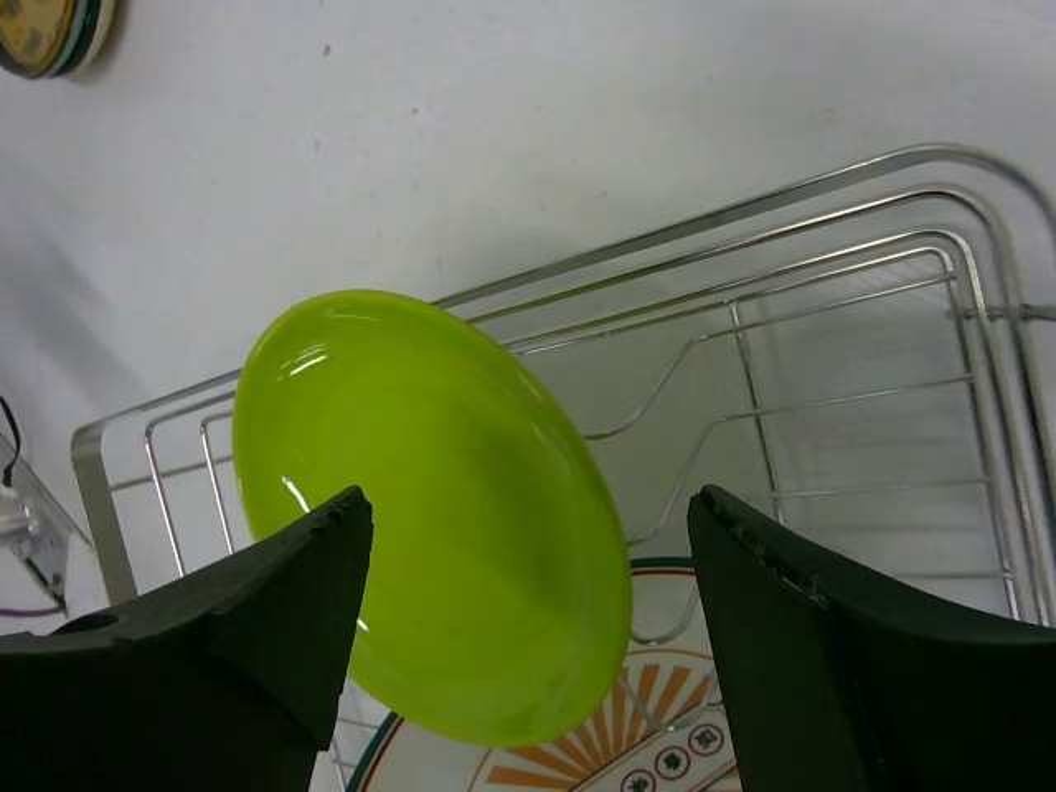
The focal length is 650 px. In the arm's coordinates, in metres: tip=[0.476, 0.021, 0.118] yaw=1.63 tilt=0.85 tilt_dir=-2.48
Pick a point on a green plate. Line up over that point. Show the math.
Green plate: at (431, 513)
Where the gripper would land: (577, 476)
Error right in the image ≈ -0.053 m
Error up in the image ≈ -0.022 m
Image right, in the arm's axes = (cos(yaw), sin(yaw)) = (cos(1.63), sin(1.63)) = (-0.059, 0.998)
Image up, in the arm's axes = (-sin(yaw), cos(yaw)) = (-0.998, -0.059)
Move = error right · image right + error up · image up = -0.053 · (-0.059, 0.998) + (-0.022) · (-0.998, -0.059) = (0.025, -0.052) m
New position = tip + move = (0.476, 0.021) + (0.025, -0.052) = (0.501, -0.031) m
Distance to move = √(0.025² + (-0.052)²) = 0.058 m
Lined up before moving (within 0.02 m)? 0.058 ≥ 0.02, so no
